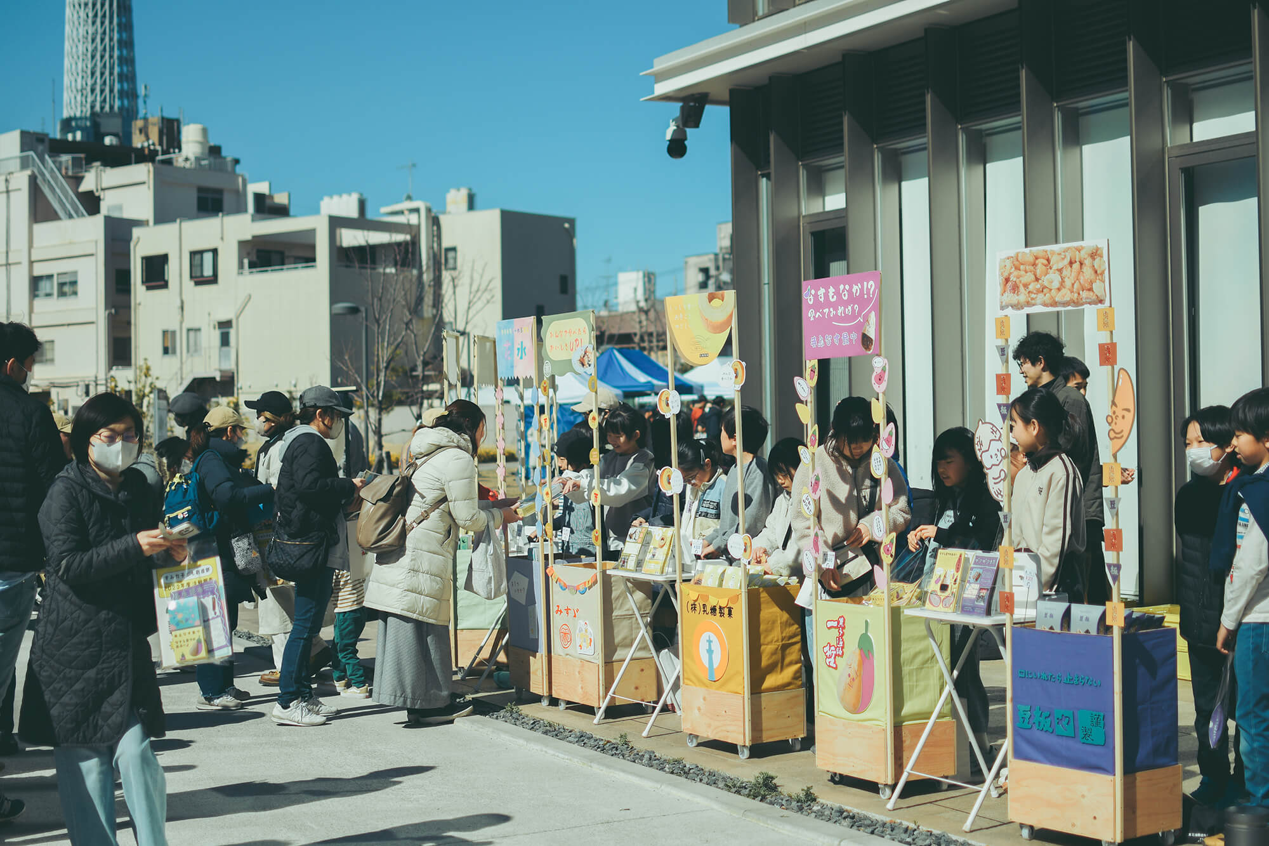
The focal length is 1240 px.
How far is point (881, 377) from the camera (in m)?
5.83
